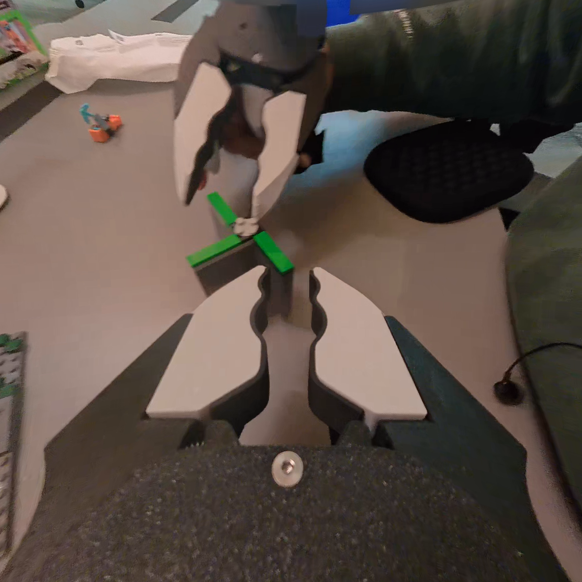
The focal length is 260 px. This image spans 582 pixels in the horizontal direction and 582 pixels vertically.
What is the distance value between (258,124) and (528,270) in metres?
0.239

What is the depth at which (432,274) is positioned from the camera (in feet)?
0.759

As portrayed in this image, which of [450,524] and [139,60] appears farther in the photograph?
[139,60]

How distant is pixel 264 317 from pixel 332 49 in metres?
0.271

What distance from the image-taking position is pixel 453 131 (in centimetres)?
31.3

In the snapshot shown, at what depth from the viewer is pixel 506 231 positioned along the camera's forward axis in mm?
275

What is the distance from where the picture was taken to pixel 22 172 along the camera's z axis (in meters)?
0.279

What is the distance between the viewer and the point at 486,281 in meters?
0.230

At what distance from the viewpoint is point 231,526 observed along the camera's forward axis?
0.042 m

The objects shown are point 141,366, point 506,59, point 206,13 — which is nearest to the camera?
point 141,366

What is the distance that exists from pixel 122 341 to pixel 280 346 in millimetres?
116

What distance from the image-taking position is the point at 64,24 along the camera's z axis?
1.674 ft

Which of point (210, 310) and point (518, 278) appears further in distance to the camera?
point (518, 278)

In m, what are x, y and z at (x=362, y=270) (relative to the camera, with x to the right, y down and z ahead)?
(0.063, -0.018, 0.231)

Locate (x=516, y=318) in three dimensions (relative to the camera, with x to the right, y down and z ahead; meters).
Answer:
(0.165, 0.021, 0.191)

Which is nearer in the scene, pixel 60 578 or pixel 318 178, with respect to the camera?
pixel 60 578

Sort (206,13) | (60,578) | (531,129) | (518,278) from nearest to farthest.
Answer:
(60,578) < (518,278) < (531,129) < (206,13)

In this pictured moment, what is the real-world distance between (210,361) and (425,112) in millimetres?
359

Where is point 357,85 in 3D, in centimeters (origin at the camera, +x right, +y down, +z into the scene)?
(6.6, -20.4, 25.8)

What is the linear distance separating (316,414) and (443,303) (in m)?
0.187

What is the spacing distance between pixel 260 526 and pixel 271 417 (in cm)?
13.6

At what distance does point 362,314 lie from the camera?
3.73 inches

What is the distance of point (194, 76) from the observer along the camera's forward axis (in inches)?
6.97
